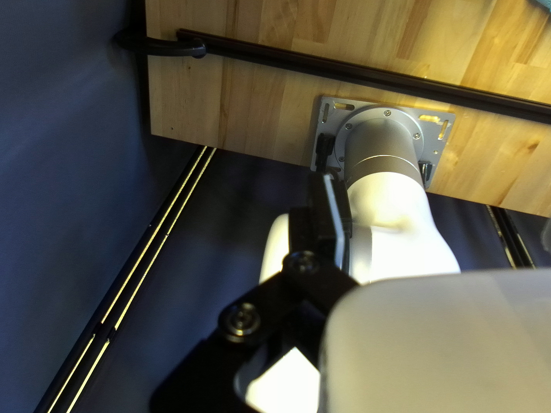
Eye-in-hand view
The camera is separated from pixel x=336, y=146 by 23.3 inches.
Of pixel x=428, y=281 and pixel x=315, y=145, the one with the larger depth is pixel x=315, y=145.
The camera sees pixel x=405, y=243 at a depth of 13.8 inches.
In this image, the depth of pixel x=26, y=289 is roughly 18.0 inches.
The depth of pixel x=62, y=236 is 19.7 inches.
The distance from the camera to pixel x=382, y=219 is 15.0 inches.
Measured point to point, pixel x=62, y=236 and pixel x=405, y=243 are 15.8 inches apart.
